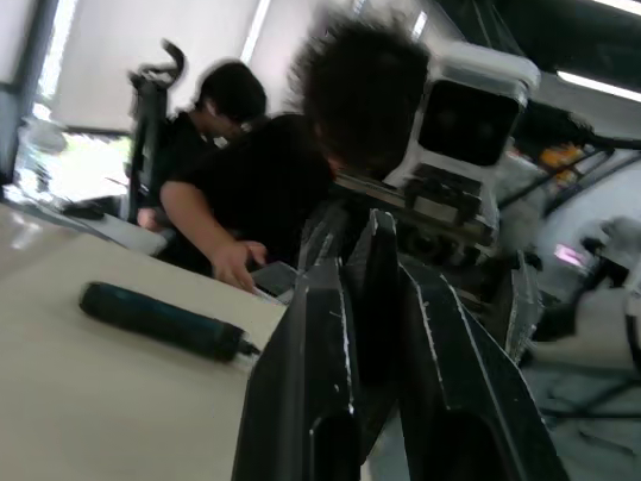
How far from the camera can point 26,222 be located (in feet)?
2.108

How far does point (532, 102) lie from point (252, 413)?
208 mm

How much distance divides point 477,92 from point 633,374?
24.1 centimetres

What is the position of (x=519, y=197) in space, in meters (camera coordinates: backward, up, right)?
(-0.225, 0.021, 0.096)

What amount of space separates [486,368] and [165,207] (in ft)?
3.228

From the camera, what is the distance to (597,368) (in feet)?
1.102

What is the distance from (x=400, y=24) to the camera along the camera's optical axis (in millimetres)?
809

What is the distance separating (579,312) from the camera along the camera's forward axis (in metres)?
0.357

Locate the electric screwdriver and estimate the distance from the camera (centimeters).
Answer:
[163, 316], 48.4 centimeters

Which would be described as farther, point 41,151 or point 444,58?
point 41,151

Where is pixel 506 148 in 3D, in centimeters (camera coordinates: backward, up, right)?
(-21.3, 4.2, 8.5)

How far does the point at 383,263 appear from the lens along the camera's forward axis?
8.2 cm

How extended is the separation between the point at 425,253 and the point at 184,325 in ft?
1.102

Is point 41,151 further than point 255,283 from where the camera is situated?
Yes

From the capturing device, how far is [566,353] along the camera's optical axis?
35.4cm

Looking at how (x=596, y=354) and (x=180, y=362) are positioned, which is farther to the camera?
(x=180, y=362)

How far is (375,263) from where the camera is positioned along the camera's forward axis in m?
0.082

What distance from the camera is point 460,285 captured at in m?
0.209

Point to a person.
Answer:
[246, 199]
